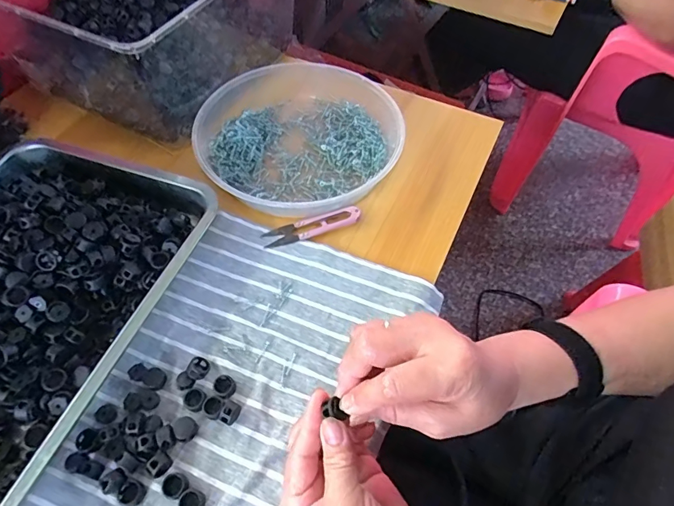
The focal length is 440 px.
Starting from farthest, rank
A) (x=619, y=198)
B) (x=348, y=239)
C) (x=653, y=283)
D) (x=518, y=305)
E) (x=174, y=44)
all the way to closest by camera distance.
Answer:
1. (x=619, y=198)
2. (x=518, y=305)
3. (x=653, y=283)
4. (x=174, y=44)
5. (x=348, y=239)

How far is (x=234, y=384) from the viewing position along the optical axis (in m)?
0.359

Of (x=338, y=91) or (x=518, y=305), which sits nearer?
(x=338, y=91)

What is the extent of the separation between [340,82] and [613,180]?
40.50 inches

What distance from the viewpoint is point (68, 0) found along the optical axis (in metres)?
0.557

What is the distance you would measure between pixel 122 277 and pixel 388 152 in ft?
0.993

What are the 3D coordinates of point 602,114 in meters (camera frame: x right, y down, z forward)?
(0.528, -0.276, 0.872)

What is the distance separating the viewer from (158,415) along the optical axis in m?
0.347

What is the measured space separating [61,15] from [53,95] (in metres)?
0.099

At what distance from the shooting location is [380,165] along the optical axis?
0.489 meters

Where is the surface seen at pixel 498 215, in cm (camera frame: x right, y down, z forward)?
(41.9, -9.8, 113.8)

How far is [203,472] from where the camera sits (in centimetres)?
32.9

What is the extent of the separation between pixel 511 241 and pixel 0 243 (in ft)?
3.351

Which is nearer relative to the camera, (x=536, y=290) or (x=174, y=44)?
(x=174, y=44)

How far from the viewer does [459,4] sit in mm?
798

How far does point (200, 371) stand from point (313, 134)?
0.978ft

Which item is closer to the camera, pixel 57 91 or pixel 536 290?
pixel 57 91

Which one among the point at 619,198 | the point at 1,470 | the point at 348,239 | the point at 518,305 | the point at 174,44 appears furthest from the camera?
the point at 619,198

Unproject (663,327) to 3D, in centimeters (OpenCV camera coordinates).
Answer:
(24.1, 5.5, 32.3)

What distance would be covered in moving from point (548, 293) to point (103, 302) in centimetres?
93.6

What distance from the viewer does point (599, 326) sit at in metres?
0.334

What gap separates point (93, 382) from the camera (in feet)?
1.089

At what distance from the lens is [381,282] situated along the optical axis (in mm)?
415
